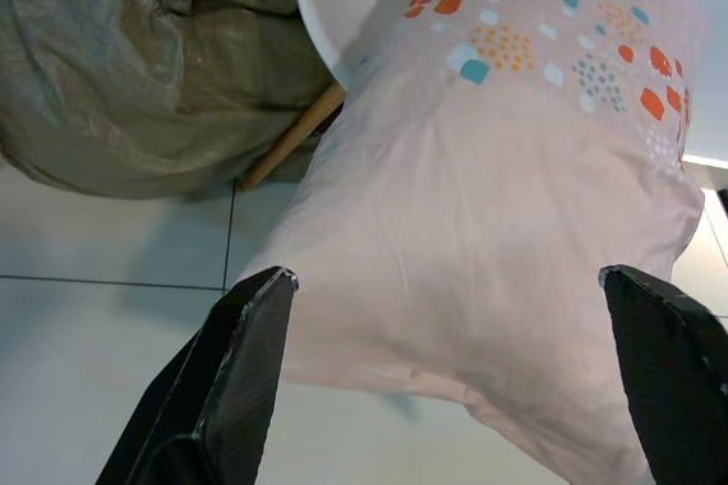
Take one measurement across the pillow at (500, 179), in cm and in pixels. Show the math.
Real size ~ 32.9 cm
Opposite edges: (340, 117), (681, 250)
Size in pixels = sqrt((681 - 340)**2 + (250 - 117)**2) = 366 px
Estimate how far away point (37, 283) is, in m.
0.819
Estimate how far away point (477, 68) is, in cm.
43.0
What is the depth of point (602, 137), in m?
0.445
